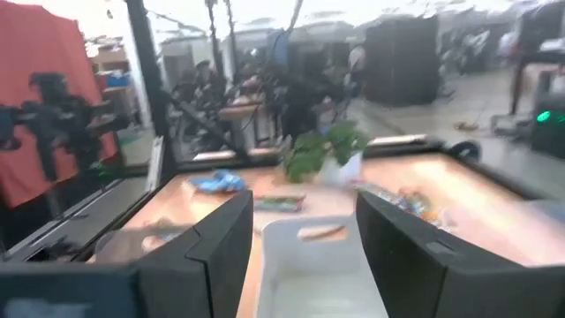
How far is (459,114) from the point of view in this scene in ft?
12.951

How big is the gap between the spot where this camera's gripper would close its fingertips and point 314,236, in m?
0.252

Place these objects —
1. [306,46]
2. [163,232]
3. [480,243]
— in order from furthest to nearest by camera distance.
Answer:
[306,46], [480,243], [163,232]

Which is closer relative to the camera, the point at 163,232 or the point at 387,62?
the point at 163,232

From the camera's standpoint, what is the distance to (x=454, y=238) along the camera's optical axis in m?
0.068

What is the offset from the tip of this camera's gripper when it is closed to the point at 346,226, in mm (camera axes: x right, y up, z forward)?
(63, -58, 215)

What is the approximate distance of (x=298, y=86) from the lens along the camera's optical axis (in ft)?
1.847

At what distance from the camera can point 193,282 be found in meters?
0.050

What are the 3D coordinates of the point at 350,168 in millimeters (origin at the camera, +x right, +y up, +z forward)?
(141, -18, 585)

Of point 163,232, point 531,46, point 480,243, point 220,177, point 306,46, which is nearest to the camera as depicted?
point 163,232

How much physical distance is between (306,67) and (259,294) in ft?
1.492

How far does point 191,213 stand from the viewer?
54.8 centimetres

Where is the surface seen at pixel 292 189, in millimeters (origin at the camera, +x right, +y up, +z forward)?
(23, -63, 597)

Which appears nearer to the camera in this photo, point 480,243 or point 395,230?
point 395,230

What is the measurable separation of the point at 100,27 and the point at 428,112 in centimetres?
421.8

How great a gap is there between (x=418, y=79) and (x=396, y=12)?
1013mm

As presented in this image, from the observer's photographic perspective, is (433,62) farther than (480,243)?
Yes

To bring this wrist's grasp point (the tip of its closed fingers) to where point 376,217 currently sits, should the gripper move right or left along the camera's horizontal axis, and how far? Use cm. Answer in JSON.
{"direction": "right", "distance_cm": 1.9}

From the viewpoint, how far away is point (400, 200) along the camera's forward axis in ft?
1.677

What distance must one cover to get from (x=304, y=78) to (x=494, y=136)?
3.851 meters

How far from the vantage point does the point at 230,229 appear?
7.3 cm

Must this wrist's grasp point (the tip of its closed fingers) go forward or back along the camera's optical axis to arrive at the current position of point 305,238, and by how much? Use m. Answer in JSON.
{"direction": "forward", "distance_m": 0.230}

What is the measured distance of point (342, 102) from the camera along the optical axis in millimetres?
569

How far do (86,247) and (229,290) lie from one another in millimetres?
508

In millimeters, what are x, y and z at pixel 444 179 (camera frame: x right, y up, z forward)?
(337, -42, 590)

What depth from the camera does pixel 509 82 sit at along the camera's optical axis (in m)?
3.746

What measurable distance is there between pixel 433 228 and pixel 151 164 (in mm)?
737
